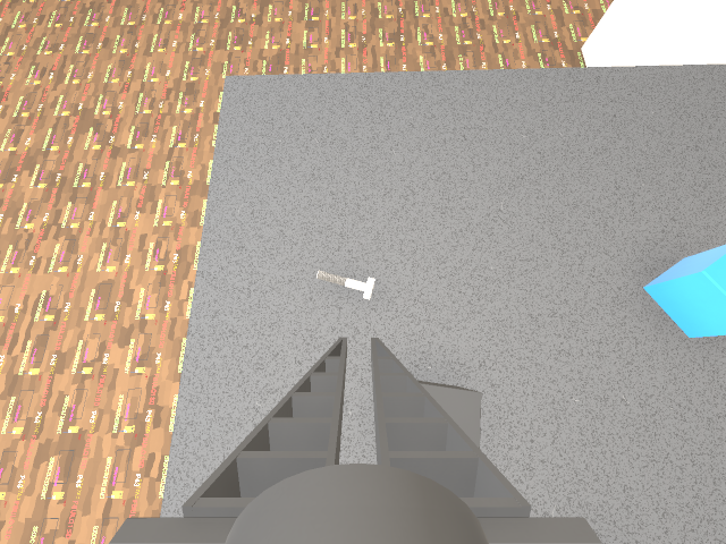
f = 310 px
(1) Move the end effector until it points at the surface at (466, 258) — how far in each direction, sideways and vertical?
Solution: right: 0.100 m; up: 0.015 m
(2) How far left/right, up/down and in/out from the fingertips is the surface at (418, 139)?
Solution: right: 0.062 m; up: 0.129 m; forward: 0.205 m
(3) Figure out whether the block at (694, 292) lies left or right of the hand.
Solution: right
